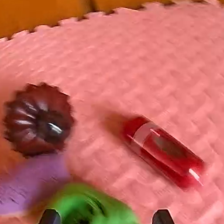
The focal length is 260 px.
Q: So how far away from us is the surface at x=144, y=84 in this picture?
Options: 13 centimeters | 26 centimeters | 18 centimeters
A: 26 centimeters
Q: If I'm looking through this camera, how far away is the surface at x=203, y=218?
Options: 2 centimeters | 16 centimeters | 3 centimeters | 7 centimeters
A: 16 centimeters
Q: how far is it the surface at x=156, y=119 to the surface at x=145, y=153
Options: 7 centimeters | 5 centimeters
A: 5 centimeters
